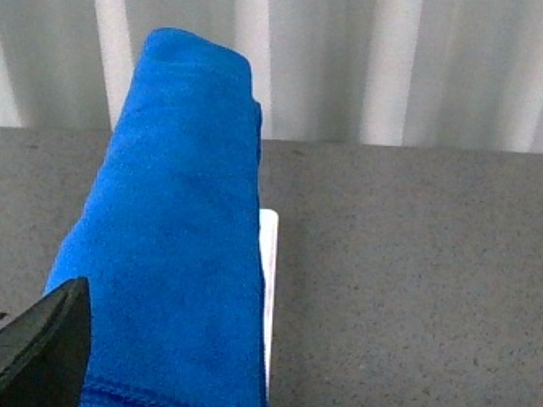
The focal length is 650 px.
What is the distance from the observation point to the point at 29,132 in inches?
28.12

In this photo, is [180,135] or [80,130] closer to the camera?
[180,135]

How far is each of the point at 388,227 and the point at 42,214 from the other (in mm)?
309

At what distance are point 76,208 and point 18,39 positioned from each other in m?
0.210

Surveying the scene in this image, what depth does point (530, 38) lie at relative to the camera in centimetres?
64.3

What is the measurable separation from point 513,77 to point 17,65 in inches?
20.72

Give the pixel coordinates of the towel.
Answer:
[171,260]

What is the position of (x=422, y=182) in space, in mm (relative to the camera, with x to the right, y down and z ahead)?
(152, -21, 648)

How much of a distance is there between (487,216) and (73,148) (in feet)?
1.393

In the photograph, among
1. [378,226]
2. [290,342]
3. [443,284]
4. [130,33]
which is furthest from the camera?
[130,33]

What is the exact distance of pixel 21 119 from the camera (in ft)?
2.341

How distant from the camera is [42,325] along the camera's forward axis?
88 mm

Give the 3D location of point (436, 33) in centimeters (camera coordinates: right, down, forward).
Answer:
(16.5, -17.0, 63.3)

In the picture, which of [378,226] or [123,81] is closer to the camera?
[378,226]

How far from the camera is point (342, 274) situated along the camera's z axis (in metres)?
0.526

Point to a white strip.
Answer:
(271, 291)

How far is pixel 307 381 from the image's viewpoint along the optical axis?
43.4 centimetres

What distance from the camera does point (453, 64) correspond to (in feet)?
2.178

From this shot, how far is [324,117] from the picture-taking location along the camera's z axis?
712 millimetres
